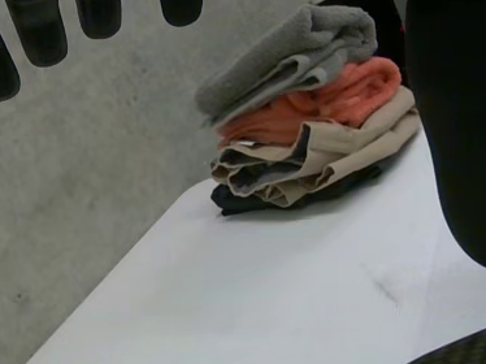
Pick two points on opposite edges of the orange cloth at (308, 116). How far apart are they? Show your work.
Actual size: about 20.0 cm
Edge pixels: (257, 141), (399, 73)
Size in the image = sqrt((399 - 257)^2 + (141 - 73)^2) = 157 px
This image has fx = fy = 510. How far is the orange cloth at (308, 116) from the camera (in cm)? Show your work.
Depth = focal length * actual size / size in the image = 510 * 20.0 / 157 = 65.0 cm
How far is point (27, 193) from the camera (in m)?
0.781
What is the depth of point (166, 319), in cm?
60.4
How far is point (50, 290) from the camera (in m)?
0.776
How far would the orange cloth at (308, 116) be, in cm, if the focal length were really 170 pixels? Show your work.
Depth = focal length * actual size / size in the image = 170 * 20.0 / 157 = 21.7 cm
